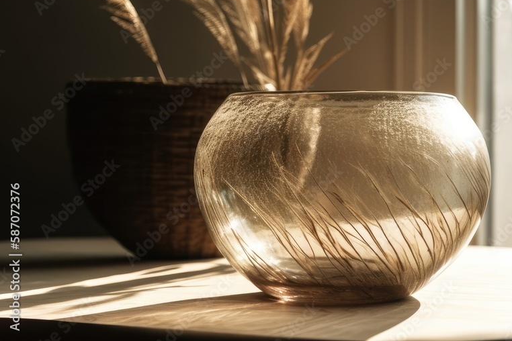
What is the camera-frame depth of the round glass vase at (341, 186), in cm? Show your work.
Opposite edges: (195, 193), (490, 193)
Actual size parallel to the image plane ≈ 20.4 cm
Apparent size = 490 - 195 = 295 px
Focal length ≈ 1780 px
Distance = focal length * actual size / apparent size = 1780 * 20.4 / 295 = 123.1 cm
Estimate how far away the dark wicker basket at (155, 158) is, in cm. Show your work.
Opposite edges: (155, 78), (155, 259)
Actual size parallel to the image plane ≈ 15.4 cm
Apparent size = 259 - 78 = 181 px
Distance = focal length * actual size / apparent size = 1780 * 15.4 / 181 = 151.4 cm
